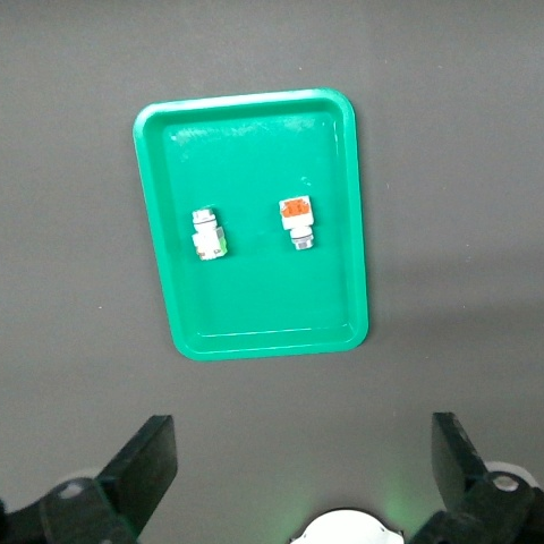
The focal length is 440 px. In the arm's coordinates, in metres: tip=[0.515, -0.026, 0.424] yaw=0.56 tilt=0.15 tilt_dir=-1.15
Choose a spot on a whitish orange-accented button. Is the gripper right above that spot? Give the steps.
Whitish orange-accented button: at (296, 223)
Spot straight below the gripper: (331, 246)
Error right in the image: about -0.042 m
Error up in the image: about 0.035 m
Image right, in the arm's axes = (cos(yaw), sin(yaw)) = (cos(0.56), sin(0.56)) = (0.847, 0.531)
Image up, in the arm's axes = (-sin(yaw), cos(yaw)) = (-0.531, 0.847)
Move = error right * image right + error up * image up = -0.042 * (0.847, 0.531) + 0.035 * (-0.531, 0.847) = (-0.054, 0.007) m
New position = tip + move = (0.515, -0.026) + (-0.054, 0.007) = (0.461, -0.019) m
Distance to move = sqrt((-0.054)^2 + 0.007^2) = 0.054 m
Lined up (within 0.02 m)? 0.054 >= 0.02, so no
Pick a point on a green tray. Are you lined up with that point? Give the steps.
Green tray: at (263, 295)
Spot straight below the gripper: (331, 246)
Error right in the image: about -0.095 m
Error up in the image: about -0.065 m
Image right, in the arm's axes = (cos(yaw), sin(yaw)) = (cos(0.56), sin(0.56)) = (0.847, 0.531)
Image up, in the arm's axes = (-sin(yaw), cos(yaw)) = (-0.531, 0.847)
Move = error right * image right + error up * image up = -0.095 * (0.847, 0.531) + (-0.065) * (-0.531, 0.847) = (-0.046, -0.106) m
New position = tip + move = (0.515, -0.026) + (-0.046, -0.106) = (0.469, -0.132) m
Distance to move = sqrt((-0.046)^2 + (-0.106)^2) = 0.116 m
Lined up (within 0.02 m)? 0.116 >= 0.02, so no
